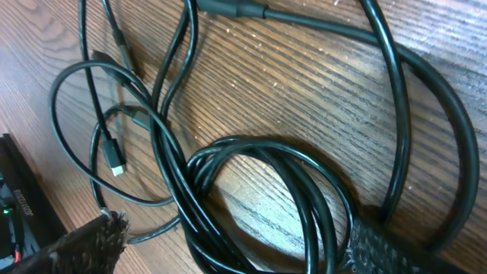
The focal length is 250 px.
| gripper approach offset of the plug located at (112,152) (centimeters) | 9.9 |
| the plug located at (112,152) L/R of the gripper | left |
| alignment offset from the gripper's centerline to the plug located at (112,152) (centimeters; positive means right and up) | -10.3, -2.2 |
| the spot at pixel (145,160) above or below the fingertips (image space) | above |
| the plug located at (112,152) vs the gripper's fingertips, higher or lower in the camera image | higher |
